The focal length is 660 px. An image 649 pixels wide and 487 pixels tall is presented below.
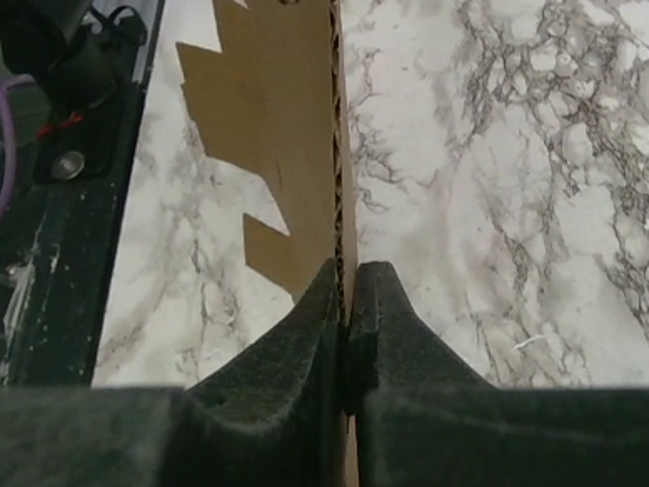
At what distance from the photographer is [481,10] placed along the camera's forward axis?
573 mm

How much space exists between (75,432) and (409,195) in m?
0.467

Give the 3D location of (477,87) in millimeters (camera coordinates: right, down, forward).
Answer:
(127, -129, 529)

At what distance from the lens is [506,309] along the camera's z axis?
0.431 metres

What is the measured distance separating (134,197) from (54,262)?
79mm

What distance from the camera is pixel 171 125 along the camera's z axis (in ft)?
1.943

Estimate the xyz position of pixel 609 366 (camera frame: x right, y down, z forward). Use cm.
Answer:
(17.6, 7.6, 39.6)

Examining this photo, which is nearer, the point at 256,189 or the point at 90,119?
the point at 256,189

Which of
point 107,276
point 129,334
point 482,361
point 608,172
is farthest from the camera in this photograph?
point 107,276

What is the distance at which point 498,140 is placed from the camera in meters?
0.498

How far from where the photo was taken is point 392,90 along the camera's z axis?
0.549 m

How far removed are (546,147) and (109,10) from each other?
1.576 ft

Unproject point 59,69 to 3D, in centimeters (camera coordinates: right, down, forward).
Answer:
(-22.4, -14.8, 56.7)

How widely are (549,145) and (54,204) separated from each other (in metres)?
0.410

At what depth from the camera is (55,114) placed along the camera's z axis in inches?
24.24

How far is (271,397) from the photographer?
0.250 ft

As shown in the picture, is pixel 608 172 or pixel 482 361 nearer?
pixel 482 361

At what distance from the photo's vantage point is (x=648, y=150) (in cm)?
46.1

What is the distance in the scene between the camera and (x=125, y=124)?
602 millimetres

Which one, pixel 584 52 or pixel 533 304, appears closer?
pixel 533 304

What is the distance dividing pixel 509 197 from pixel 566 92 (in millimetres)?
110

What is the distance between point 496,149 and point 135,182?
0.300 meters

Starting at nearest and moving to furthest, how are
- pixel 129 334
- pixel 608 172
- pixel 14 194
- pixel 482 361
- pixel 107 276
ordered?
1. pixel 482 361
2. pixel 608 172
3. pixel 129 334
4. pixel 107 276
5. pixel 14 194
